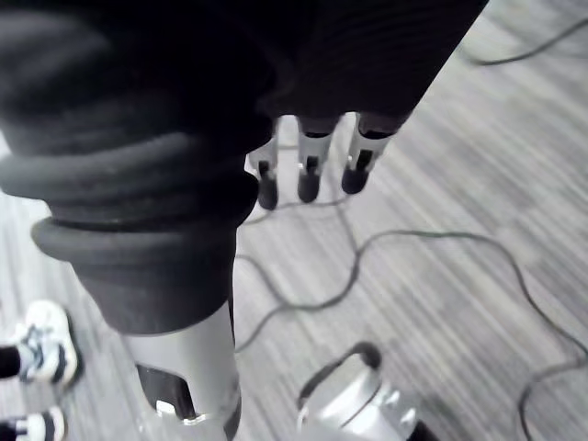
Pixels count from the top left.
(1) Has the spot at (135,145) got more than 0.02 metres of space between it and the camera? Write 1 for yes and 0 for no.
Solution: 1
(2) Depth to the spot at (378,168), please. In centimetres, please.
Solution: 62.4 centimetres
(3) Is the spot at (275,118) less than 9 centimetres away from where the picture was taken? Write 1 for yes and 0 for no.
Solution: 1
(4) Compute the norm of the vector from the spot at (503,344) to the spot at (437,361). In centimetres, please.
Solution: 11.6 centimetres
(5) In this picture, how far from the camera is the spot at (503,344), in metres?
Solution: 0.487 metres
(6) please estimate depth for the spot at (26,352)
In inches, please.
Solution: 24.8 inches
